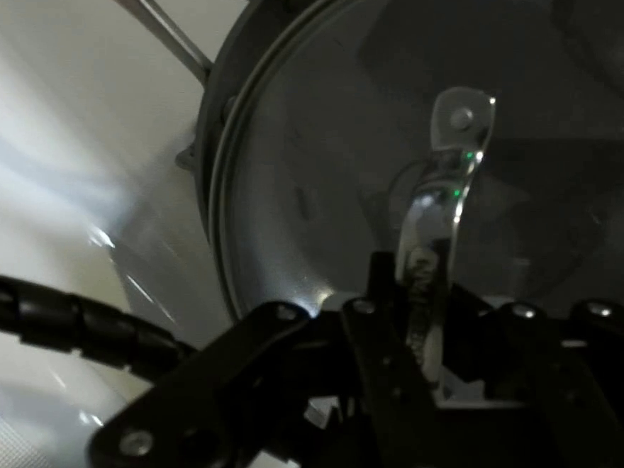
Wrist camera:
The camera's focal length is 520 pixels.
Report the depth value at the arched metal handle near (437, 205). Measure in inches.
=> 6 inches
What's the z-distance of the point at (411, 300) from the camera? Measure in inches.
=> 6 inches
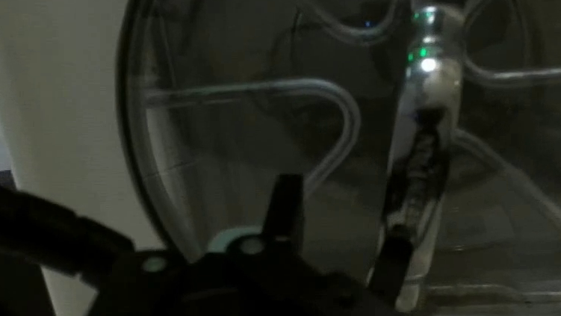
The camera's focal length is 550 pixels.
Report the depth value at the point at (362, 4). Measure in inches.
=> 8 inches
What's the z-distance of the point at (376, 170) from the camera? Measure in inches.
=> 9 inches
